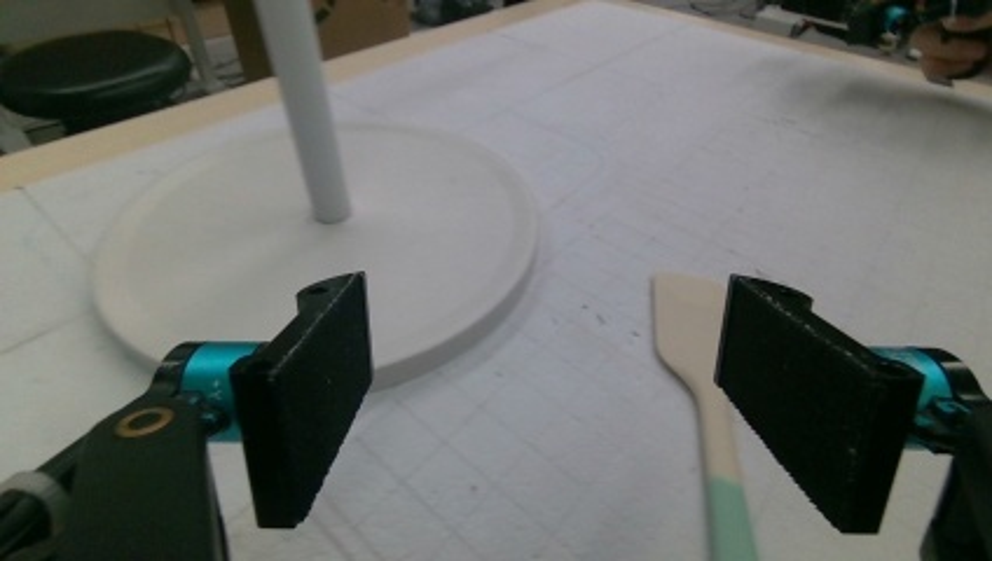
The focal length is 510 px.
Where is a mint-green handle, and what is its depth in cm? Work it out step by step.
Position in the image: (731, 536)
Edge pixels: (712, 518), (749, 518)
Span in pixels = 749 − 712 = 37 px
Actual span ≈ 1.2 cm
Distance = focal length × actual span / span in pixels = 510 × 1.2 / 37 = 16.5 cm
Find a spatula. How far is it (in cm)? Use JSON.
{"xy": [691, 298], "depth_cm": 23.9}
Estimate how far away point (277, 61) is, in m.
0.200
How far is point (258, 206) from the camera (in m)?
0.260
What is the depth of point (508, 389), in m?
0.197
